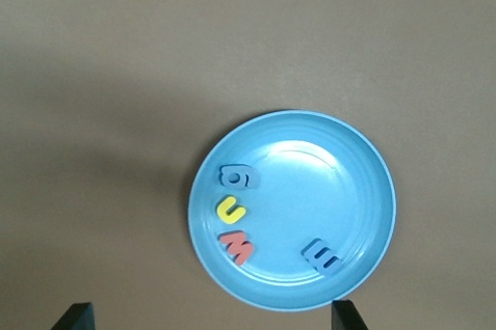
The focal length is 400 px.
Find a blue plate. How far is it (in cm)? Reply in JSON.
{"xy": [292, 211], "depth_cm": 39.7}
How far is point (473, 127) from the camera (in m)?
0.40
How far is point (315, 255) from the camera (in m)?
0.40
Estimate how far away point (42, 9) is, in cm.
35.9
